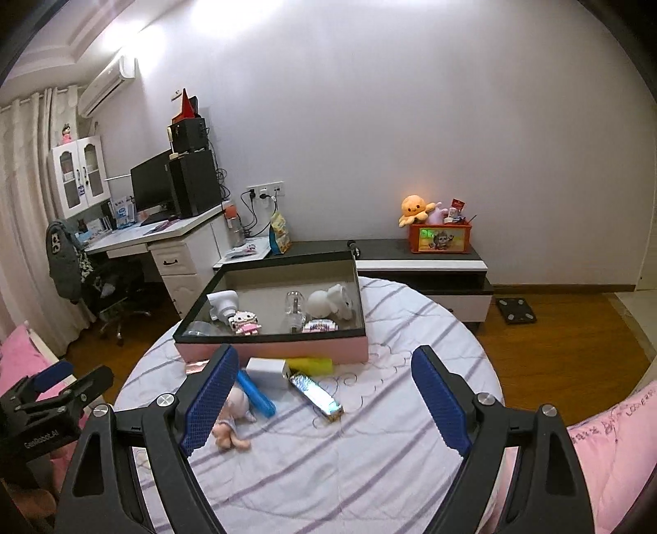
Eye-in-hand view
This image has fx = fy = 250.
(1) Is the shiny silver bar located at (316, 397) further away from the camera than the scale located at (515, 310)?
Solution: No
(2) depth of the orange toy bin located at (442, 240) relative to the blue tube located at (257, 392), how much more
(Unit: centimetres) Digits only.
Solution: 91.9
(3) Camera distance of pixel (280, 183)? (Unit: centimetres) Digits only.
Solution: 142.6
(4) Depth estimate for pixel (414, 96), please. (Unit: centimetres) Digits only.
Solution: 101.9
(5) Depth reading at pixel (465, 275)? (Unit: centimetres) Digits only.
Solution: 115.0
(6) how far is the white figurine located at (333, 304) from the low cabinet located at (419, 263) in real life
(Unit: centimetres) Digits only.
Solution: 91.0
